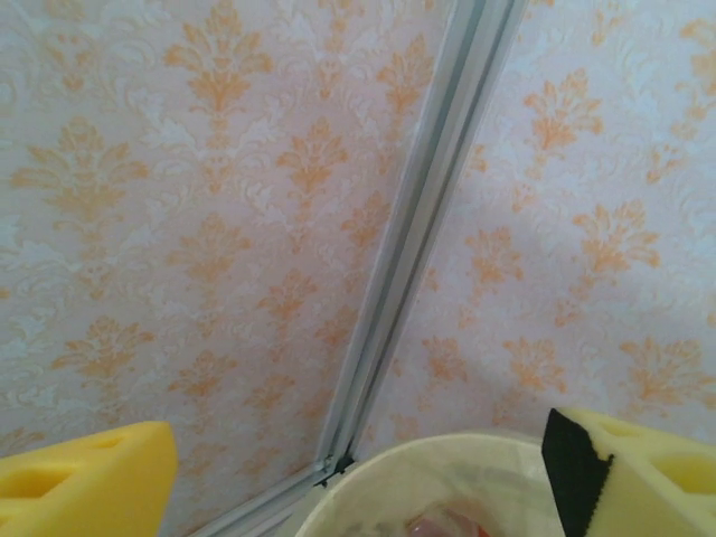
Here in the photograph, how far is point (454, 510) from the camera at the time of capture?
303mm

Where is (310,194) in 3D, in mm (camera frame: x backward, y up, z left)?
(-323, 55, 31)

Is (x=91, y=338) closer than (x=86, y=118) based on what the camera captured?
No

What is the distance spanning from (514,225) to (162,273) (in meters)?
0.262

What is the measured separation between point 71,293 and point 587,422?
0.873 ft

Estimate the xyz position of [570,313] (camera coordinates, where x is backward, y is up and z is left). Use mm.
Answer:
(-330, -33, -164)

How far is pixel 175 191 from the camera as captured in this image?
25.5cm

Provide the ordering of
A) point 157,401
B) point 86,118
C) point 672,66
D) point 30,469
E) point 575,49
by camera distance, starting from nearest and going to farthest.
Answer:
1. point 30,469
2. point 86,118
3. point 672,66
4. point 575,49
5. point 157,401

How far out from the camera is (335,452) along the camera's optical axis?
1.908 feet

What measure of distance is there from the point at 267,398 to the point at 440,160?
282 mm

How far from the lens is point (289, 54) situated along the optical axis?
0.252 m

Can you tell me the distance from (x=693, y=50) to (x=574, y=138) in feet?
0.245

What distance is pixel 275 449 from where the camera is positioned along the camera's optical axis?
1.684 feet

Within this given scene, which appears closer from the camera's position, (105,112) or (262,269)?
(105,112)

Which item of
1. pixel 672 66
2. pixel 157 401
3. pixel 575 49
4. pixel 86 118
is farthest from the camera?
pixel 157 401

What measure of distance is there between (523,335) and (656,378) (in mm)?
97

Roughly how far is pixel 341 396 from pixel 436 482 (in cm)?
24.8

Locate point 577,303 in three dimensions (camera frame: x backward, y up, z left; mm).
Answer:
(-323, -25, -166)

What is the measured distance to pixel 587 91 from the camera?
11.31 inches

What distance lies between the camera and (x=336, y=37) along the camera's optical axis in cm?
26.4

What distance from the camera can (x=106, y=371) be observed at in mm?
296

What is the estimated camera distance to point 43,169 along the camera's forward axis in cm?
20.6

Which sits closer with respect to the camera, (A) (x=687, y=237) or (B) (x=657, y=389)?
(A) (x=687, y=237)
